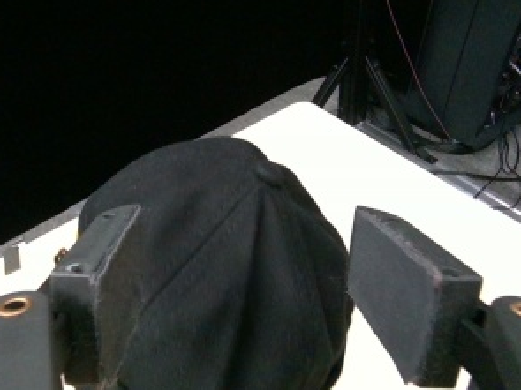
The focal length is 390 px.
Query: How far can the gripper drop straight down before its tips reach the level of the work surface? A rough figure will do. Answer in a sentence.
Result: I'd estimate 29 cm.
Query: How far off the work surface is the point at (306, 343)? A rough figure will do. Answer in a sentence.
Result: It's 21 cm up.
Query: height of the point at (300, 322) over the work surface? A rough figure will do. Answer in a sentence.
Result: Its height is 22 cm.
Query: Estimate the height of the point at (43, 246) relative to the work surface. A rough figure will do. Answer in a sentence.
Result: It's 0 cm up.
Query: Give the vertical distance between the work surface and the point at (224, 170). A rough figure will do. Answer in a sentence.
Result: It's 25 cm up.
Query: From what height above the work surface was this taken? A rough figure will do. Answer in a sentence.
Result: It's 38 cm up.
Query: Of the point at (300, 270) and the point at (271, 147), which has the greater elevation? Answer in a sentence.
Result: It's the point at (300, 270).
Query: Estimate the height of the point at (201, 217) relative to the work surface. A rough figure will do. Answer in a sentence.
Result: Its height is 25 cm.
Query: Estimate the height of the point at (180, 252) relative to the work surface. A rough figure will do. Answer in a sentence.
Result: Its height is 25 cm.
